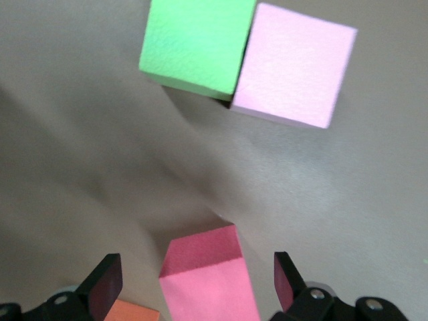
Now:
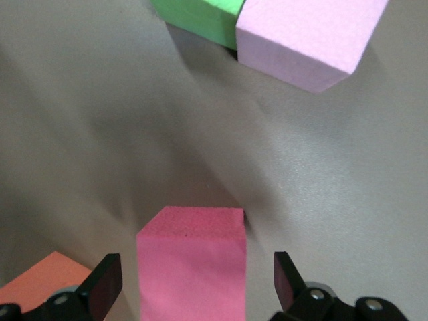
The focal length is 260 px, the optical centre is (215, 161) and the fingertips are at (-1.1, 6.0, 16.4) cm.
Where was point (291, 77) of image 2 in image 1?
[277, 120]
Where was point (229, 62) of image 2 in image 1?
[222, 110]
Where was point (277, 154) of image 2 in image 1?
[272, 179]
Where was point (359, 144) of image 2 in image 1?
[339, 162]
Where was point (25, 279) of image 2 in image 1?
out of view
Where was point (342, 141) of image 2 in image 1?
[323, 161]
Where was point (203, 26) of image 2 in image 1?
[199, 91]
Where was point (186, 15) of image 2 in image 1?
[183, 86]
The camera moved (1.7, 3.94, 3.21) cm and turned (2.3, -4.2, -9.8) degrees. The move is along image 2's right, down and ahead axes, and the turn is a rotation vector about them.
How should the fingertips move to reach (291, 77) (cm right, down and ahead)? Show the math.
In image 1: (277, 120)
Lens distortion: small
Without the rotation = (277, 120) rotated by (-2.3, 4.2, 9.8) degrees = (302, 143)
Parallax in y = 143 - 77 = 66 px
Pixels from centre = 143 - 161 = -18 px
Depth = (focal length × move down - pixels from centre × move ahead) / parallax = (260 × 3.94 - (-18) × 3.21) / 66 = (1024.4 - (-57.78)) / 66 = 1082.18 / 66 = 16.4 cm
Right of the camera = (x - centre x) × depth / focal length = (291 - 215) × 16.4 / 260 = 4.8 cm
Down from the camera = (y - centre y) × depth / focal length = (77 - 161) × 16.4 / 260 = -5.3 cm
From the fingertips = (right, down, depth) - fingertips = (4.8, -5.3, 16.4) - (-1.1, 6.0, 16.4) = (5.9, -11.3, 0.0) cm
Would the fingertips close on that exact spot? no
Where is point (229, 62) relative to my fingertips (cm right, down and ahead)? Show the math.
In image 1: (222, 110)
Lens distortion: small
Without the rotation = (222, 110) rotated by (-2.3, 4.2, 9.8) degrees = (249, 124)
Parallax in y = 124 - 62 = 62 px
Pixels from centre = 124 - 161 = -37 px
Depth = (focal length × move down - pixels from centre × move ahead) / parallax = (260 × 3.94 - (-37) × 3.21) / 62 = (1024.4 - (-118.77)) / 62 = 1143.17 / 62 = 18.4 cm
Right of the camera = (x - centre x) × depth / focal length = (229 - 215) × 18.4 / 260 = 1.0 cm
Down from the camera = (y - centre y) × depth / focal length = (62 - 161) × 18.4 / 260 = -7.0 cm
From the fingertips = (right, down, depth) - fingertips = (1.0, -7.0, 18.4) - (-1.1, 6.0, 16.4) = (2.1, -13.0, 2.0) cm
Would the fingertips close on that exact spot? no
